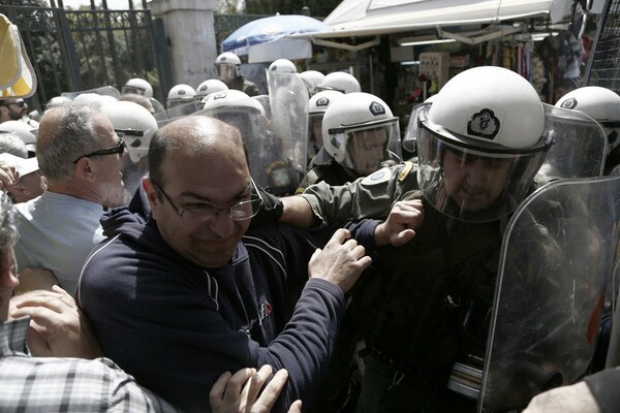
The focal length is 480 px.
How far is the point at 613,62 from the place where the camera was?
12.8ft

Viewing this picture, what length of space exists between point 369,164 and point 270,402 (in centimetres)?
204

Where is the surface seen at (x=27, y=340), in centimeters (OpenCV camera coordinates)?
(-68, 32, 116)

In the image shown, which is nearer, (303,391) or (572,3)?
(303,391)

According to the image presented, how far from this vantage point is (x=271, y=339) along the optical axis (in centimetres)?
159

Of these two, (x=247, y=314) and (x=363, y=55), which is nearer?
(x=247, y=314)

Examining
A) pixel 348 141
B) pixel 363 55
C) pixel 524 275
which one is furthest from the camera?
pixel 363 55

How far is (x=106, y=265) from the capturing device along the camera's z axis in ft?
4.10

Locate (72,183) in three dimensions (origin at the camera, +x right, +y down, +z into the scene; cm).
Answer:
(-100, -10, 204)

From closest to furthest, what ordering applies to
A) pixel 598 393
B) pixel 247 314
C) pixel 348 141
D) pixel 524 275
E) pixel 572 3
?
pixel 598 393
pixel 524 275
pixel 247 314
pixel 348 141
pixel 572 3

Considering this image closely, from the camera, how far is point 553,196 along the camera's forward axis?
113 centimetres

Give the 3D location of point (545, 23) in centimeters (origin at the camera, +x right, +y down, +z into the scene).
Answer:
(362, -282, 742)

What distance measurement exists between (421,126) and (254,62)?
874 centimetres

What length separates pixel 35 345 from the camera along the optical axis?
117cm

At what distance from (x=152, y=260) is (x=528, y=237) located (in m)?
0.96

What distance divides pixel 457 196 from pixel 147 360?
1.10 meters

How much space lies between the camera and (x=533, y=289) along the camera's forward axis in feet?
3.97

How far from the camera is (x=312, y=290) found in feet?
4.91

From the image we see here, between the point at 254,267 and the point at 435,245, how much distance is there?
0.68 metres

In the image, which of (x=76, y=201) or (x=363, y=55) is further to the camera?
(x=363, y=55)

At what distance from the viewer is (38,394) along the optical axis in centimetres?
92

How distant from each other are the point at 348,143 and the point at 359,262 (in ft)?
5.29

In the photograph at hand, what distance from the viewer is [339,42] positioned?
8867mm
